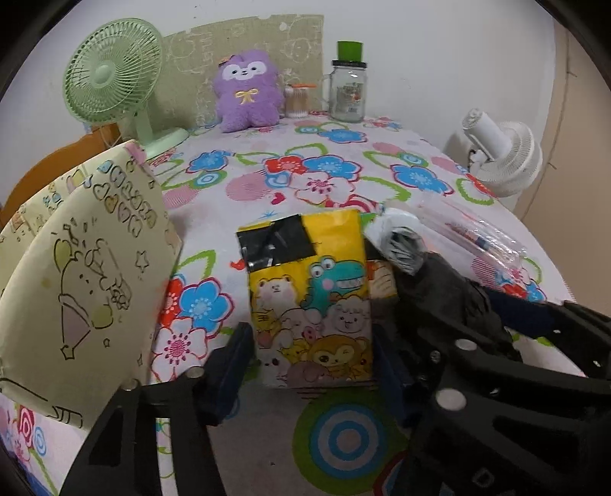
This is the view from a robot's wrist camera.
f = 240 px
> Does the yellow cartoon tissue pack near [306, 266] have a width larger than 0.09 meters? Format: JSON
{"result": false}
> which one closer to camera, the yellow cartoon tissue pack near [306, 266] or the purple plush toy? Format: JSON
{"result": "yellow cartoon tissue pack"}
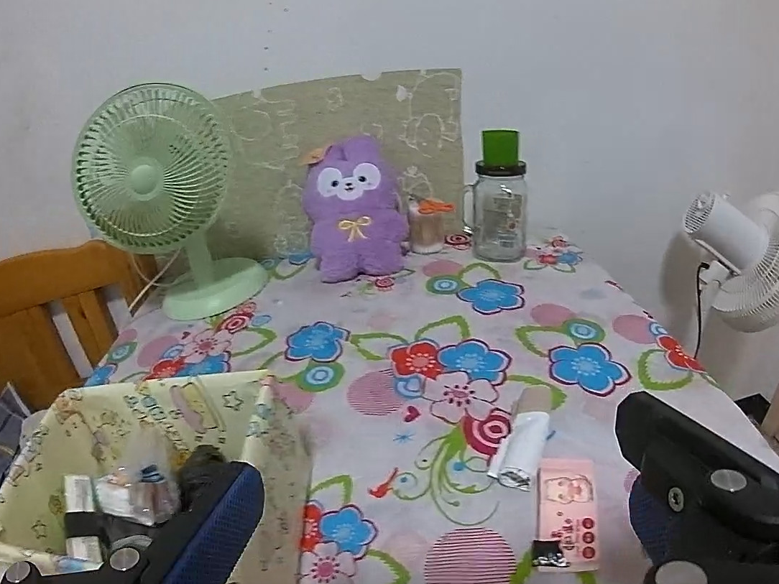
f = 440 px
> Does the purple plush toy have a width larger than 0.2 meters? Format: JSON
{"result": false}
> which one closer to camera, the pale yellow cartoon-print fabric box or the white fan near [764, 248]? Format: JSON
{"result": "pale yellow cartoon-print fabric box"}
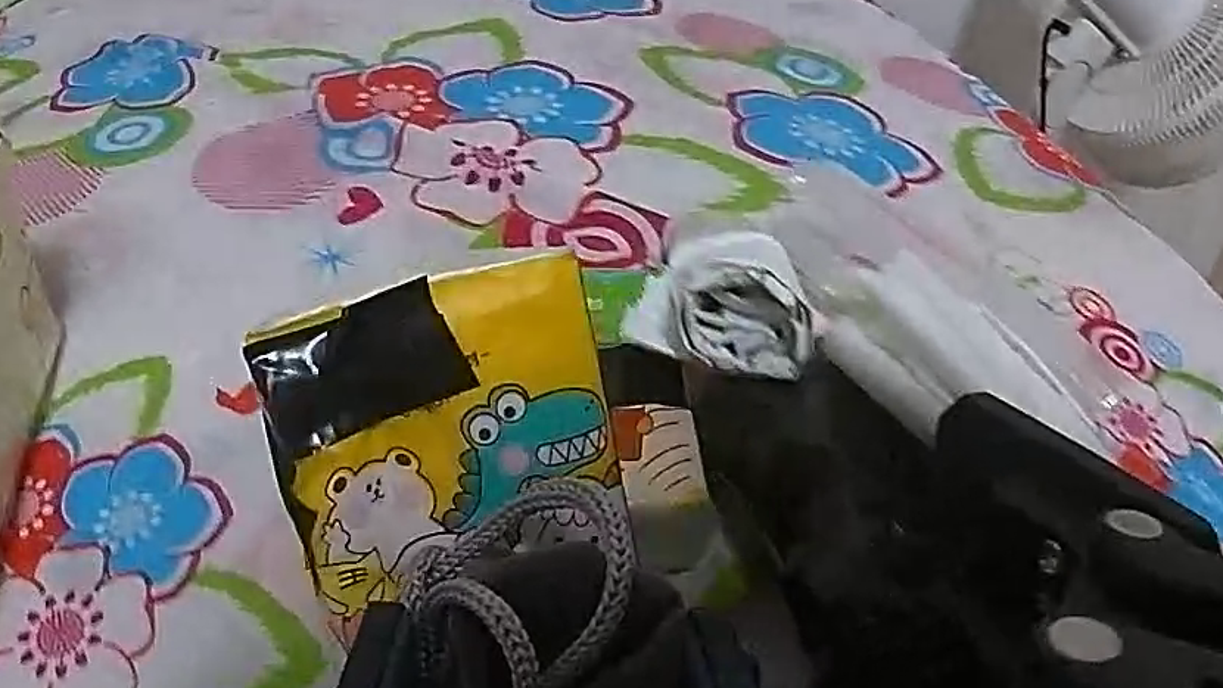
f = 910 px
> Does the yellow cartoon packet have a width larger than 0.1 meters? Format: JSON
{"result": false}
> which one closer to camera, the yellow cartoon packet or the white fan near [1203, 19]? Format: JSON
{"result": "yellow cartoon packet"}
